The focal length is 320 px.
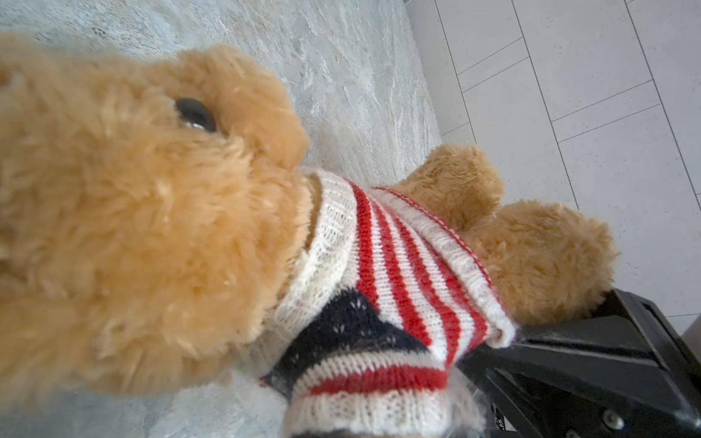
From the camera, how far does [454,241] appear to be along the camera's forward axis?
15.1 cm

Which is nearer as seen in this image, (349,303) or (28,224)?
(28,224)

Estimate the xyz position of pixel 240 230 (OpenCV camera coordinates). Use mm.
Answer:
(-33, 4, 92)

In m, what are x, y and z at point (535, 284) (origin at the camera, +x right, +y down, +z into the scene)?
(0.092, 0.032, 0.171)

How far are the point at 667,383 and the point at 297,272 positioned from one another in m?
0.16

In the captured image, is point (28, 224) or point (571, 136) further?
point (571, 136)

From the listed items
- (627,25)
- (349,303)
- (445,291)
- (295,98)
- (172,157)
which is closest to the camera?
(172,157)

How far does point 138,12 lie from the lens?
192 mm

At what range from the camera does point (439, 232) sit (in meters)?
0.15

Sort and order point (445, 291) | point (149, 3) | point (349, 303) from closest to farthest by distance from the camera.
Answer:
point (349, 303)
point (445, 291)
point (149, 3)

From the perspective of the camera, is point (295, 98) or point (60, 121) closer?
point (60, 121)

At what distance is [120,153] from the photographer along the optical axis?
0.230ft

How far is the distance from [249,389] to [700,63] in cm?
73.0

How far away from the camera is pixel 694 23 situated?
0.54m

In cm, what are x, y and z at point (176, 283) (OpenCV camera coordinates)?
(-4.6, 1.6, 7.9)

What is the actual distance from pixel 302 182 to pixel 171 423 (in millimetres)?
126

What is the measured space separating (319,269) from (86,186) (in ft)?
0.22

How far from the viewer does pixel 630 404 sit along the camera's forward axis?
13.7 cm

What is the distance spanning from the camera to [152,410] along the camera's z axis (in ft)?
0.45

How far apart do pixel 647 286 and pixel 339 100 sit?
566 millimetres

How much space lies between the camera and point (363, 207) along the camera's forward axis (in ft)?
0.43

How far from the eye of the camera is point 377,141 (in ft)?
1.36

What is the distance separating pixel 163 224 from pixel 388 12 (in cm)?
64.7
